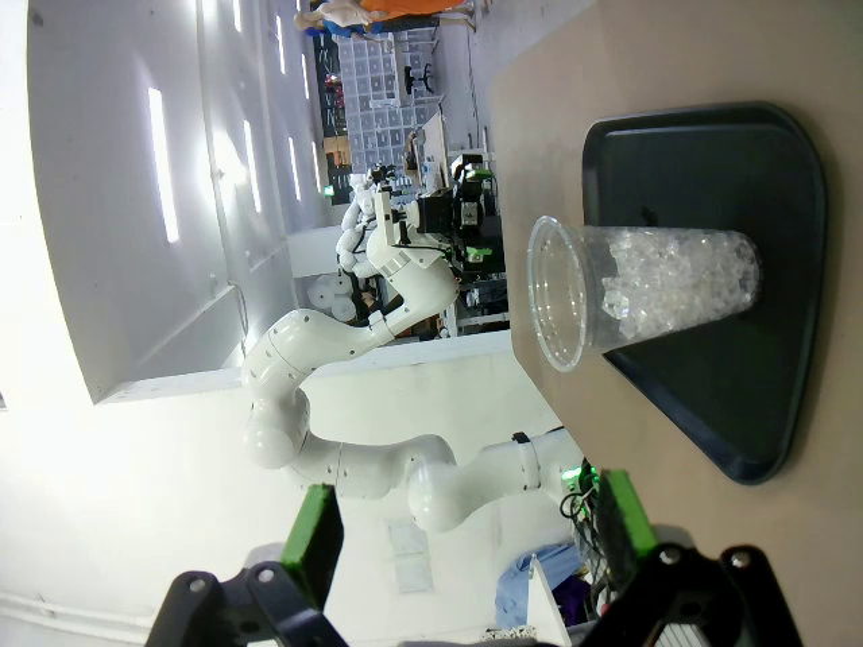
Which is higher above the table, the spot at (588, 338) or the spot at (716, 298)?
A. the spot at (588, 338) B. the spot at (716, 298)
A.
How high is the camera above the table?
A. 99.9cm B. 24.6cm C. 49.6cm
B.
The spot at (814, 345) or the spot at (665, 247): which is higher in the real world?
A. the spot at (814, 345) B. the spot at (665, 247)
B.
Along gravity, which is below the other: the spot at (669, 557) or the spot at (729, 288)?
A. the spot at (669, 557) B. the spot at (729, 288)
B.
